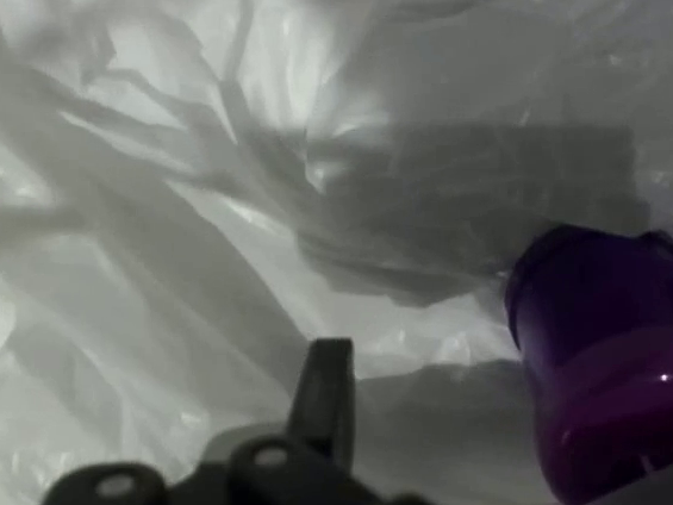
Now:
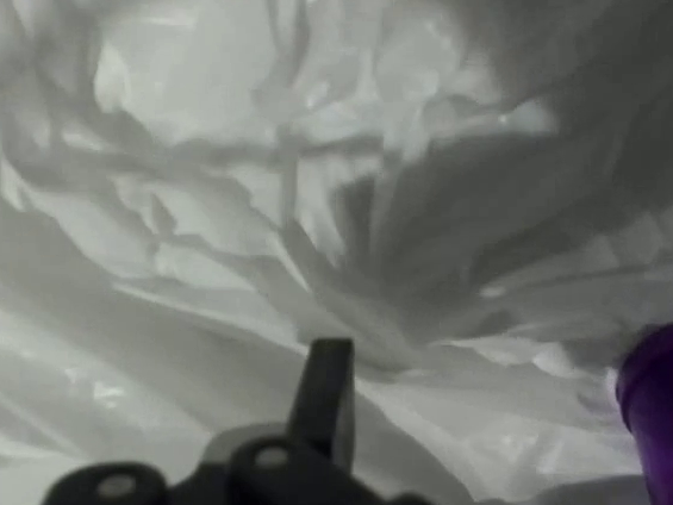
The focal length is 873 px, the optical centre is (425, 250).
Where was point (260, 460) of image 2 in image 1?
on the gripper
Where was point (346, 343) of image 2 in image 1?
on the gripper
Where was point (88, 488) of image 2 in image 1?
on the gripper
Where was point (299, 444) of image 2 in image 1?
on the gripper
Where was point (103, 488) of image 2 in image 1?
on the gripper
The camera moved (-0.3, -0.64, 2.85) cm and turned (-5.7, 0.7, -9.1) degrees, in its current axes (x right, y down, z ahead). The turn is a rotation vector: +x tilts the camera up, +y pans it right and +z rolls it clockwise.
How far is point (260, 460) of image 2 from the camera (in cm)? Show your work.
In image 1: it moves with the camera, so can't triangulate
Depth ≈ 11.3 cm
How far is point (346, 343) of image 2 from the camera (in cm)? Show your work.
In image 1: it moves with the camera, so can't triangulate
Depth ≈ 15.0 cm
